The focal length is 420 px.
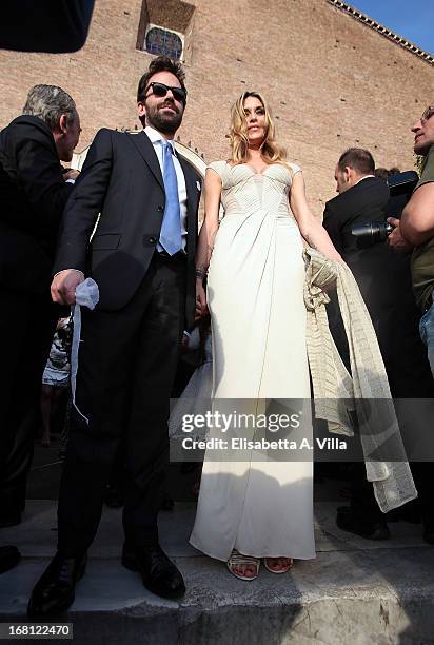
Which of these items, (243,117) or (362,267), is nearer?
(243,117)

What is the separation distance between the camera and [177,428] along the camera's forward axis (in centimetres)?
295

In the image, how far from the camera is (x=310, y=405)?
201cm

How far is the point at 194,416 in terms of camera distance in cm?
286

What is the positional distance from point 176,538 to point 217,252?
144 centimetres

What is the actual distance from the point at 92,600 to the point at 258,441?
2.93ft

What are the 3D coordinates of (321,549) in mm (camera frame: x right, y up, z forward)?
(511, -1106, 2031)

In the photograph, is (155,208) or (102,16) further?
(102,16)

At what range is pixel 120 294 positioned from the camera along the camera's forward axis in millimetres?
1664

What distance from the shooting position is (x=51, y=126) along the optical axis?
2.27 metres

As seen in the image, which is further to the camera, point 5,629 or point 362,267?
point 362,267

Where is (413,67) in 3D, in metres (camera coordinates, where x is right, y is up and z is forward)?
(8.47, 10.97, 17.97)

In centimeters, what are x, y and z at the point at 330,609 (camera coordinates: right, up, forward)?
(43, -110, 159)

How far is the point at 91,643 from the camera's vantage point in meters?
1.44

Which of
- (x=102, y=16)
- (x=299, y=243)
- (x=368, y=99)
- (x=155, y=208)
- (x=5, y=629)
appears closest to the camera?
(x=5, y=629)

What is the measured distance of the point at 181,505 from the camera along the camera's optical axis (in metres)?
2.65

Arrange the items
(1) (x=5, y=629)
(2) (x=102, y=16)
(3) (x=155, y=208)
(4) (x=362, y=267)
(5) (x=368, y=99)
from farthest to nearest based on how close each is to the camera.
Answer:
1. (5) (x=368, y=99)
2. (2) (x=102, y=16)
3. (4) (x=362, y=267)
4. (3) (x=155, y=208)
5. (1) (x=5, y=629)

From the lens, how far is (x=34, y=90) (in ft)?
7.53

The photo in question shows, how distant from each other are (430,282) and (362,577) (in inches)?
50.3

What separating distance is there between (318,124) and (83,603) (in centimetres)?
1733

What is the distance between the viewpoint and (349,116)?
16.6 meters

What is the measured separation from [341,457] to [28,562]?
7.07 feet

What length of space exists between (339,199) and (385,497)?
2.10 metres
